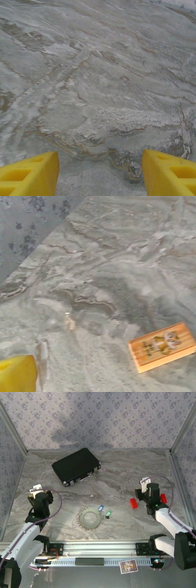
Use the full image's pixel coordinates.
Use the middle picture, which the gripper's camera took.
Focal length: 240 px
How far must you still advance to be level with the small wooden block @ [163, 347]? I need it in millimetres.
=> 107
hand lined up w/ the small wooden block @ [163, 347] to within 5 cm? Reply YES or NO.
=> NO.
